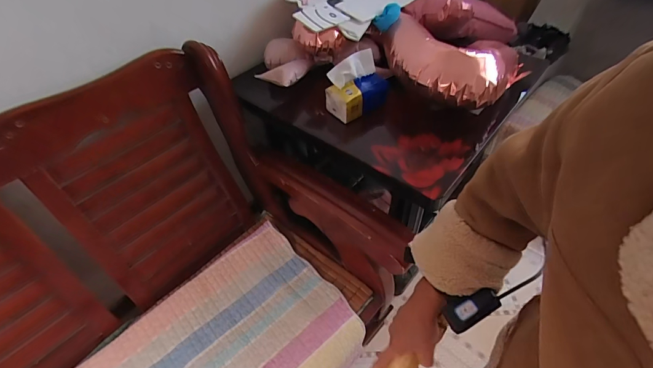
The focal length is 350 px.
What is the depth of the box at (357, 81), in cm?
98.1
